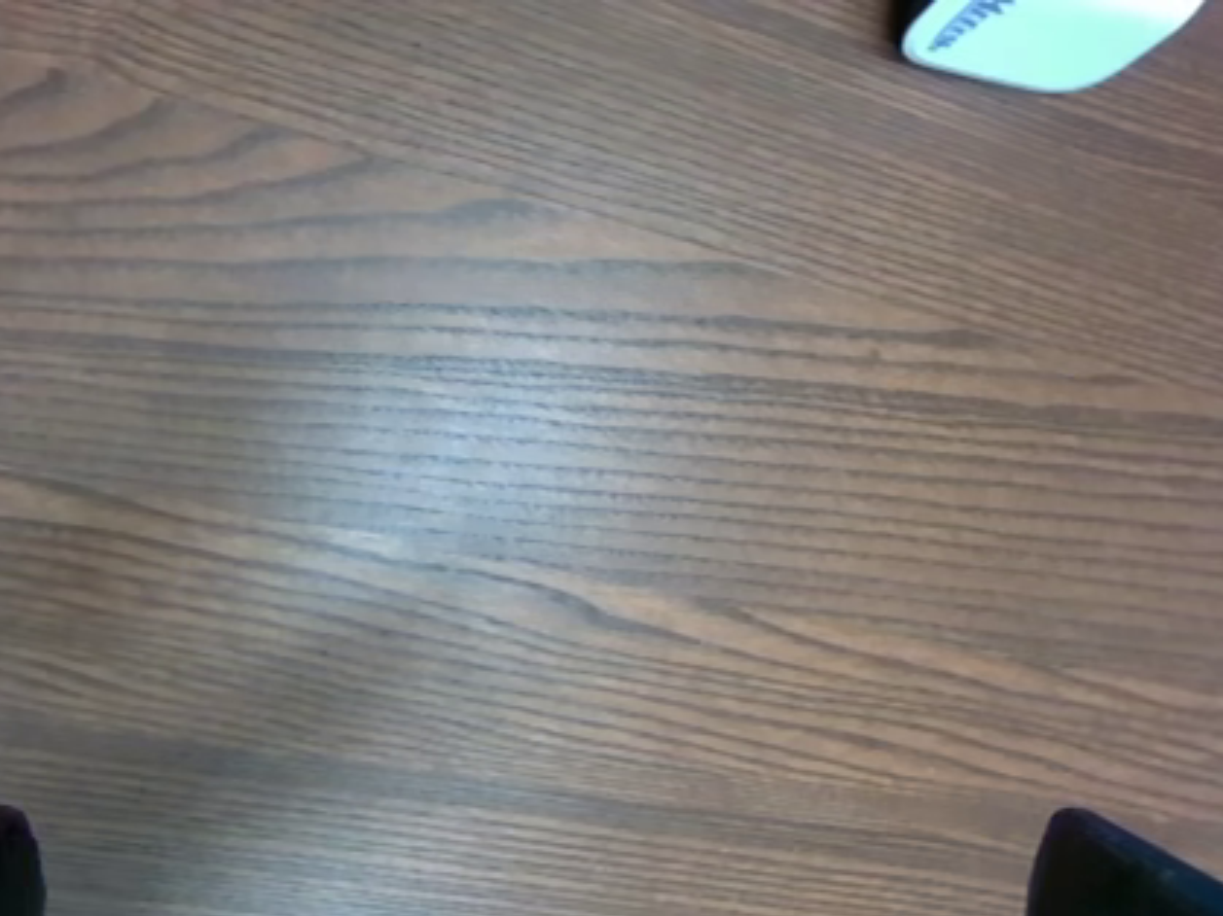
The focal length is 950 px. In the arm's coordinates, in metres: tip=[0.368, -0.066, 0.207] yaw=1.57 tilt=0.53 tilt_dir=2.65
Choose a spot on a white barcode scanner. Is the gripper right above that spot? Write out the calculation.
White barcode scanner: pixel (1043, 45)
Spot straight below the gripper: (337, 636)
Gap right in the picture ~ 0.238 m
Gap up in the picture ~ 0.205 m
Picture right, in the arm's axes = (cos(yaw), sin(yaw)) = (cos(1.57), sin(1.57)) = (0.001, 1.000)
Picture up, in the arm's axes = (-sin(yaw), cos(yaw)) = (-1.000, 0.001)
Move = gap right * picture right + gap up * picture up = 0.238 * (0.001, 1.000) + 0.205 * (-1.000, 0.001) = (-0.205, 0.238) m
Goal = tip + move = (0.368, -0.066) + (-0.205, 0.238) = (0.163, 0.172) m
Length of the move = sqrt((-0.205)**2 + 0.238**2) = 0.314 m
Lined up (within 0.02 m)? 0.314 >= 0.02, so no
